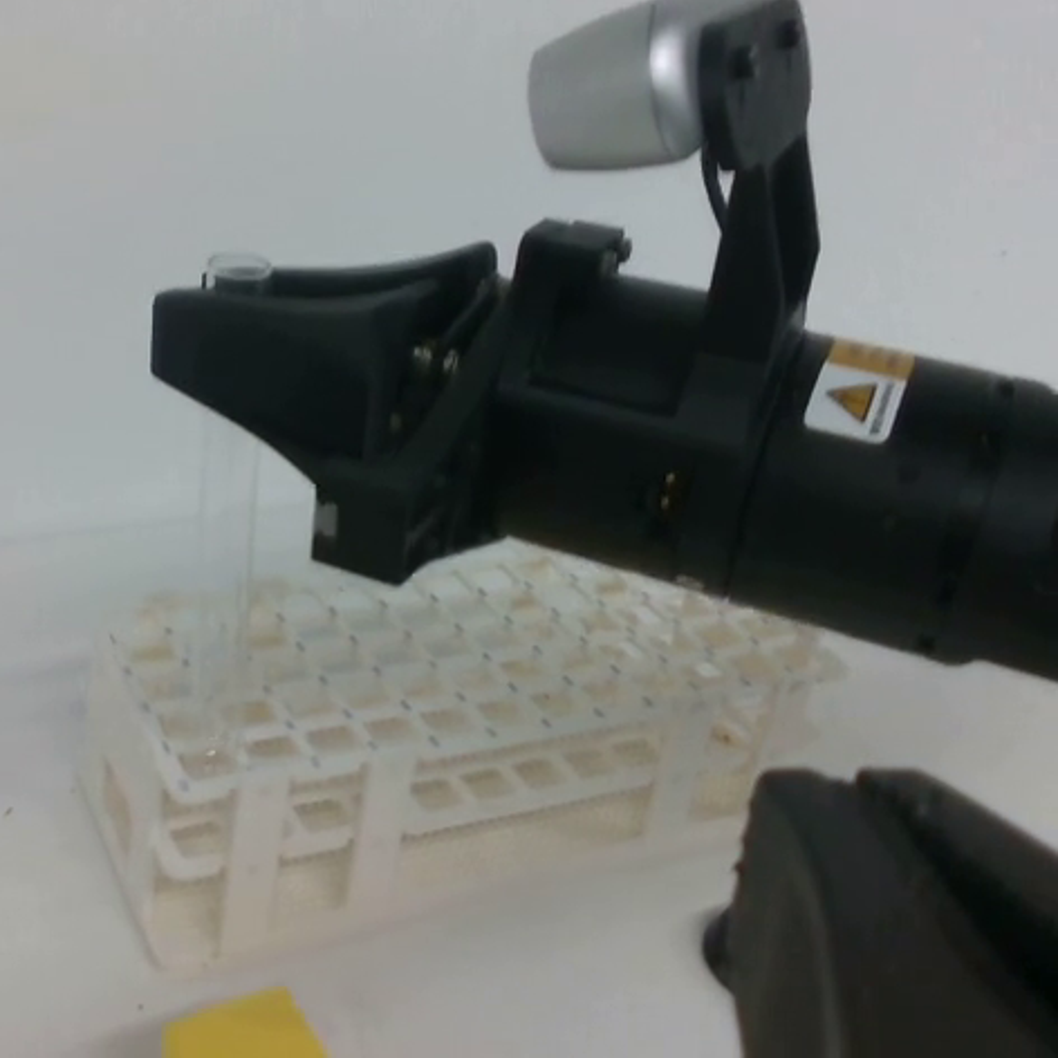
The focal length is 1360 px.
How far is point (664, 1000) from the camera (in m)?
0.41
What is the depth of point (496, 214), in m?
0.64
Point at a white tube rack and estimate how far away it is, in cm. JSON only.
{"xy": [483, 776], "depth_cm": 43.9}
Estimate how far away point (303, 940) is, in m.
0.42
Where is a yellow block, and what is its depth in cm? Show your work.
Location: (263, 1025)
Opposite edges: (173, 1023), (305, 1023)
Apparent size = 305 - 173 = 132 px
Real size: about 3.6 cm
Depth = focal length * real size / apparent size = 1360 * 3.6 / 132 = 37.1 cm
